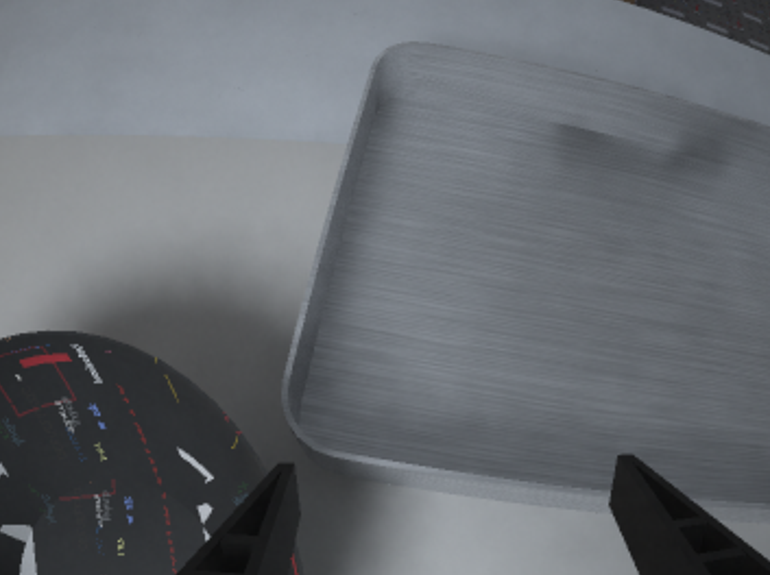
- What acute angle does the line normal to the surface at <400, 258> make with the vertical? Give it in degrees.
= 0
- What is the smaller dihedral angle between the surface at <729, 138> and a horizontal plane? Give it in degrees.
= 90
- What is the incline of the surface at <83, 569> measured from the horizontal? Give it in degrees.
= 0
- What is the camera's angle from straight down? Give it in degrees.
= 26
